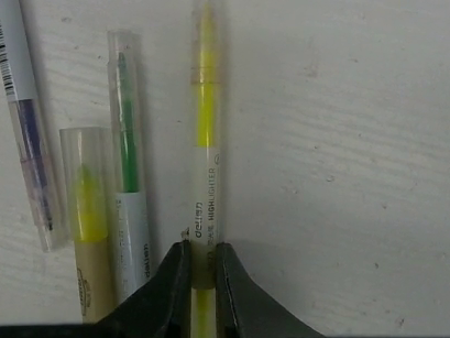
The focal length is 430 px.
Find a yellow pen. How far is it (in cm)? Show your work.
Position in the image: (81, 144)
Edge pixels: (71, 226), (107, 224)
Size in the image = sqrt((107 - 71)**2 + (226 - 224)**2) = 36 px
True size ~ 1.3 cm
Distance = focal length * true size / size in the image = 430 * 1.3 / 36 = 15.5 cm
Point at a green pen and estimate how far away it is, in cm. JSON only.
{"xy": [133, 265], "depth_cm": 15.4}
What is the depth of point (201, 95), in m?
0.143
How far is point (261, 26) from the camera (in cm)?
14.4
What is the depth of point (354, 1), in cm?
14.0
